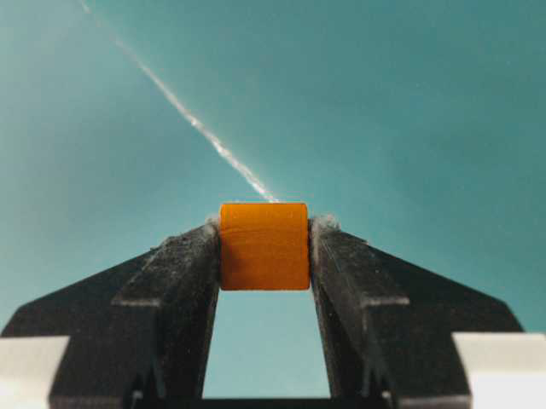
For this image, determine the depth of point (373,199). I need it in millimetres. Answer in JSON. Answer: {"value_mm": 317}
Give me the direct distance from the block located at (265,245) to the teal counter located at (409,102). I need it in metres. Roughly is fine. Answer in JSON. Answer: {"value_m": 0.21}
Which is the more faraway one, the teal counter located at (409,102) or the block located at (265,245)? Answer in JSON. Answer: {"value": "teal counter"}
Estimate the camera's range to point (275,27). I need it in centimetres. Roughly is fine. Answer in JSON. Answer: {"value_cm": 34}
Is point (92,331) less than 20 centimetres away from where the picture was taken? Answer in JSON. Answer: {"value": true}
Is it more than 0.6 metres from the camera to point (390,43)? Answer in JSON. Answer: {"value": false}
